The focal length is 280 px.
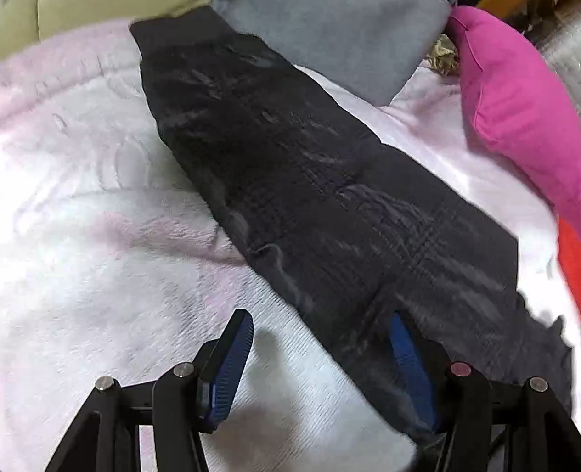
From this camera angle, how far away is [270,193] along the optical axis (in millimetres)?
171

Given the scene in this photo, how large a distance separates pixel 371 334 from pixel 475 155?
0.383 m

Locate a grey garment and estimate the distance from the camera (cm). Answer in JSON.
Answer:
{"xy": [334, 11], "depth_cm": 27.5}

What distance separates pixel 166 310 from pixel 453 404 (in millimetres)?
131

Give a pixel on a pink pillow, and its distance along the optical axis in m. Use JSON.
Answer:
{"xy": [527, 110], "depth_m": 0.232}

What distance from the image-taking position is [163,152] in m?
0.172

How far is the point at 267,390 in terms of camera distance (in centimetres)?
13.1

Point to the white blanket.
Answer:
[67, 248]

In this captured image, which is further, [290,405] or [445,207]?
[445,207]

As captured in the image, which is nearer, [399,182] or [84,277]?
[84,277]

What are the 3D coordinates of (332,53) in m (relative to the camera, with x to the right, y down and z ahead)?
(0.045, -0.223, 0.290)

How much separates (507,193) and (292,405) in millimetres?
457

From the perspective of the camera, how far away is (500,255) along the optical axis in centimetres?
17.7

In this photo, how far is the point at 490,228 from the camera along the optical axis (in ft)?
0.615

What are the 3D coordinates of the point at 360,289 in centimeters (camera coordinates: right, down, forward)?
(3.8, 2.9, 14.8)

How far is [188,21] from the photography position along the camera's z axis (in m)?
0.229

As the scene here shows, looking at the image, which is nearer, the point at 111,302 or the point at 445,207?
the point at 111,302

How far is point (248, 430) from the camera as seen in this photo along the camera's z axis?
11.7 cm

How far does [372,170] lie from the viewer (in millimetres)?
203

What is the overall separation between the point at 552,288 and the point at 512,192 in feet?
0.829
